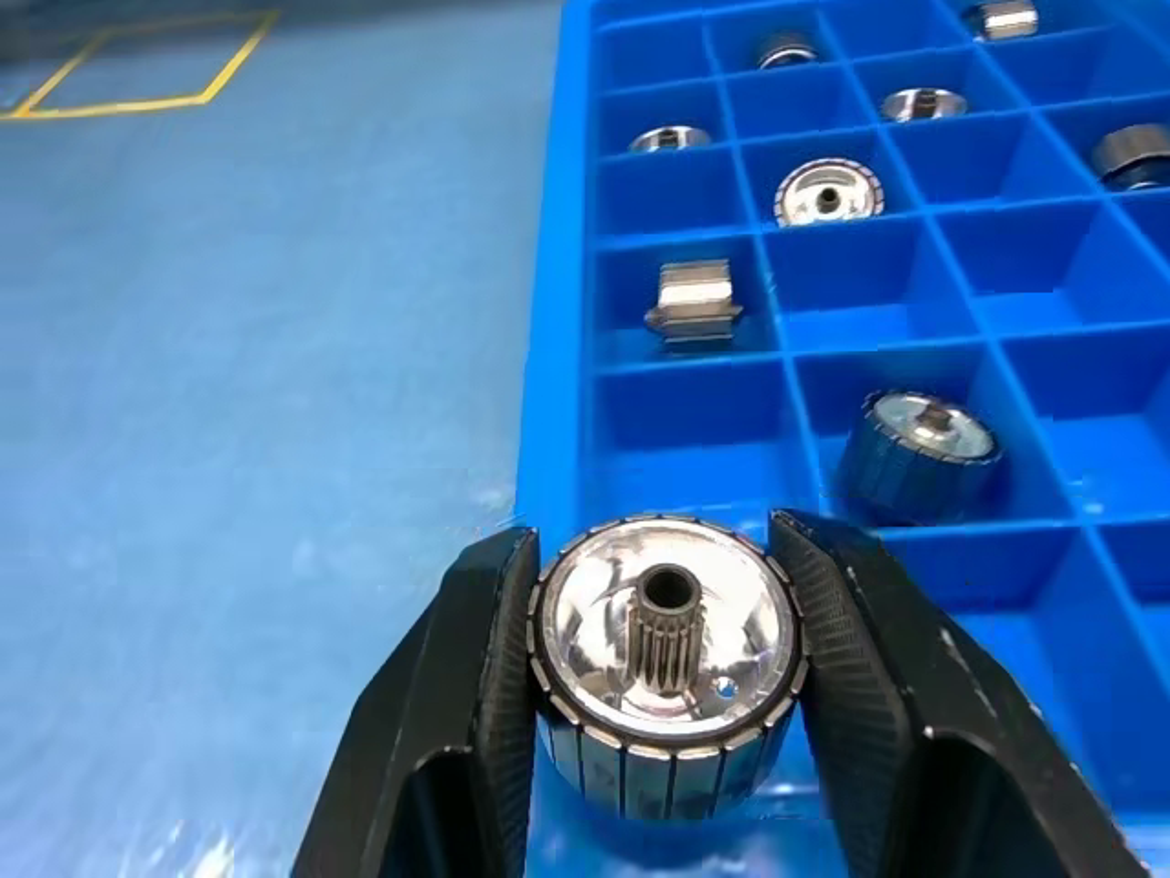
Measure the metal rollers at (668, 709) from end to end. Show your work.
Actual span ~ 3.8 cm
Edges: (668, 516), (668, 818)
Span in pixels = 818 - 516 = 302 px
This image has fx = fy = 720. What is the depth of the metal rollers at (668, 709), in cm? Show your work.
Distance from the camera = focal length * actual span / span in pixels = 720 * 3.8 / 302 = 9.1 cm
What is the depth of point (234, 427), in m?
0.281
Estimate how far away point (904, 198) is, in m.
0.236
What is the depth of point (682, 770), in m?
0.081
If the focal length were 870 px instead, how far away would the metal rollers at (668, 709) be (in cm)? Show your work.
Distance from the camera = focal length * actual span / span in pixels = 870 * 3.8 / 302 = 10.9 cm
